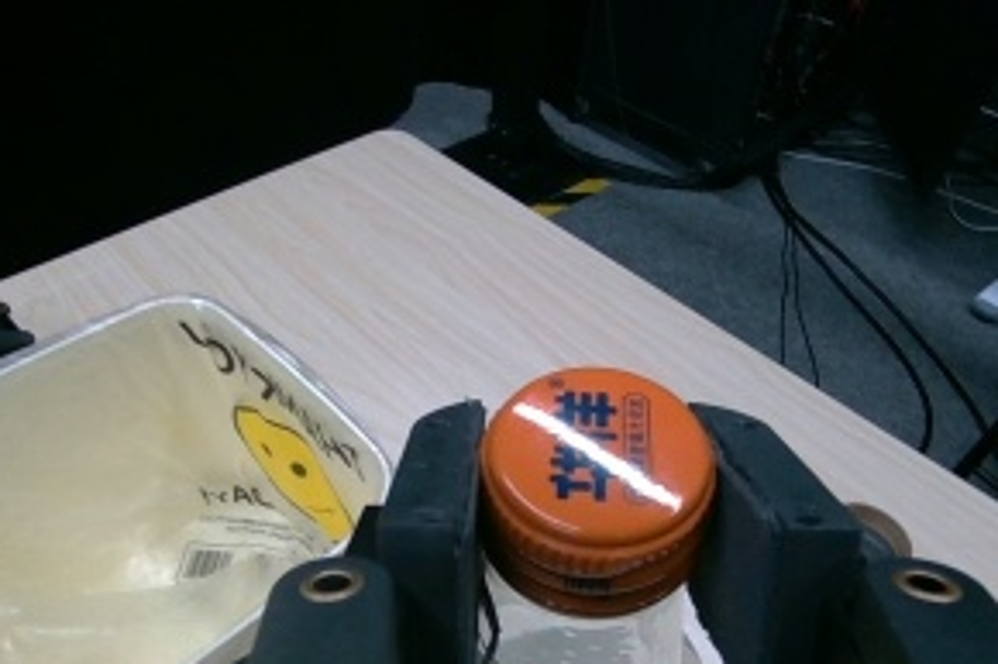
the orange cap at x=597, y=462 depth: 9 cm
